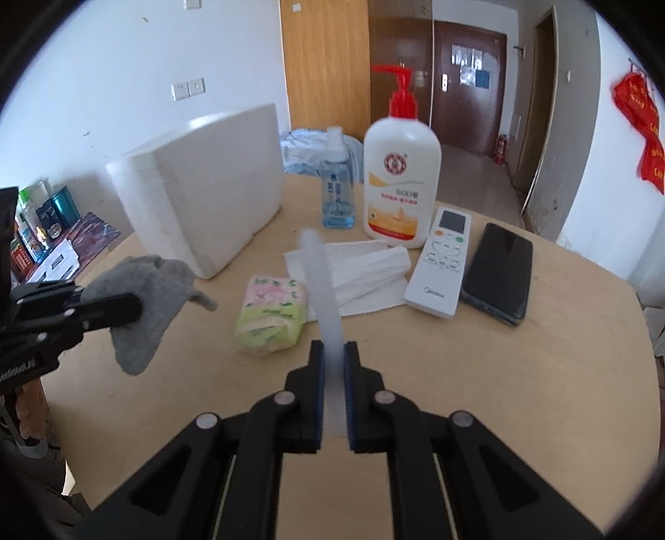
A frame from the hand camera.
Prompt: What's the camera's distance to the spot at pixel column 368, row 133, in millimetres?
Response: 223 millimetres

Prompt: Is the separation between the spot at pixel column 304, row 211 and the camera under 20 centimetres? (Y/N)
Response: N

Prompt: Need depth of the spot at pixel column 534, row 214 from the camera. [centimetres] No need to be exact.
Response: 147 centimetres

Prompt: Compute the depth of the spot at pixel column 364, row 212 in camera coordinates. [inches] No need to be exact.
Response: 11 inches

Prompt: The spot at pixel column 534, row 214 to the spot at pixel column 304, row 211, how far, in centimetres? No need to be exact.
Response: 201 centimetres

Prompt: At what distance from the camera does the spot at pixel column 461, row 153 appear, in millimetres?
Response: 2921 millimetres

